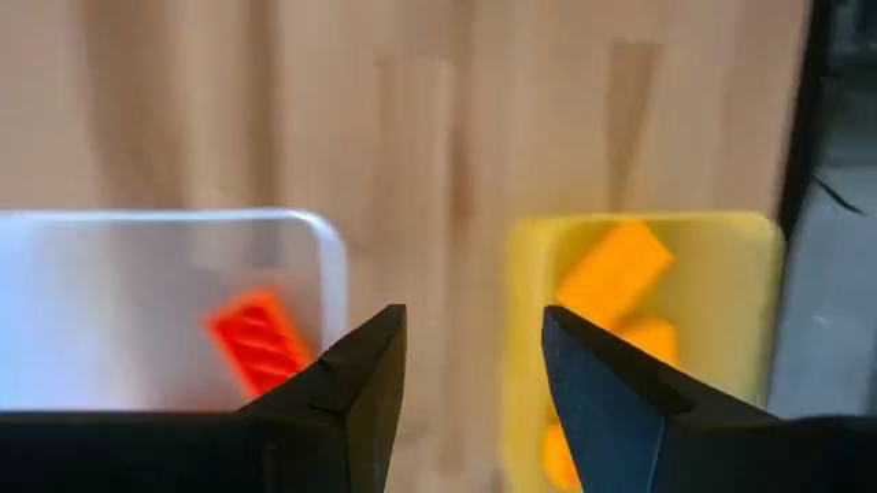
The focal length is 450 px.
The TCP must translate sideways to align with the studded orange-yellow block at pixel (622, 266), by ten centimetres to the right.
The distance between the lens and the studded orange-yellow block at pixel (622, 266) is twenty-six centimetres.
